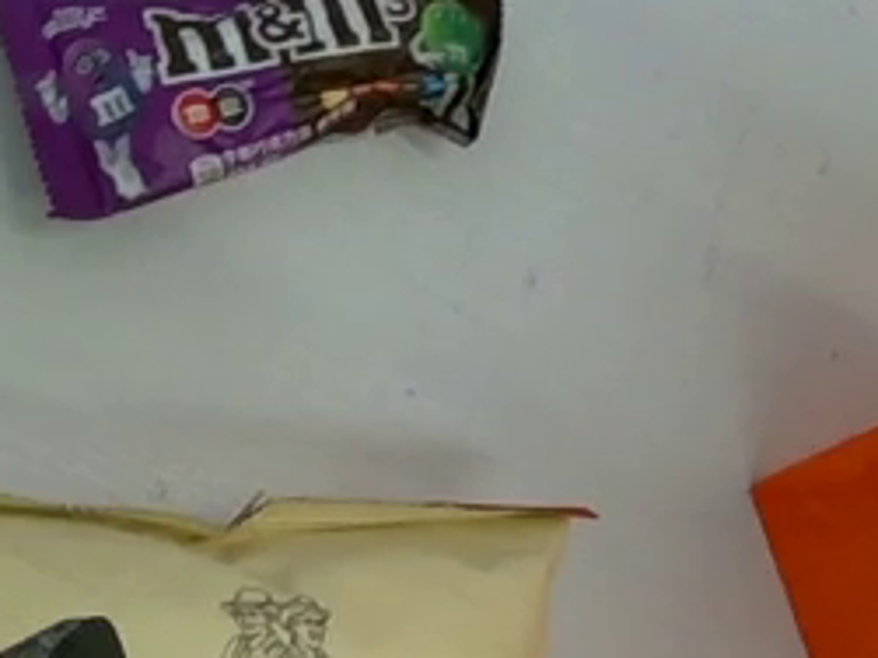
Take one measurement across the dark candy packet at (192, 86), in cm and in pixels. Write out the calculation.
True span: about 12.5 cm
Endpoints: (24, 105), (493, 53)
Span in the image = sqrt((493 - 24)^2 + (105 - 53)^2) = 472 px
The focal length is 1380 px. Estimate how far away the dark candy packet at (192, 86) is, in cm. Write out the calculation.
Depth = focal length * true span / span in the image = 1380 * 12.5 / 472 = 36.5 cm
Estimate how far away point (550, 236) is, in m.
0.410
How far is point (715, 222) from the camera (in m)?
0.438
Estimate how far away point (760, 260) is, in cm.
44.5
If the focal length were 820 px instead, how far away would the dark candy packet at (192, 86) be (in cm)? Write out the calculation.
Depth = focal length * true span / span in the image = 820 * 12.5 / 472 = 21.7 cm
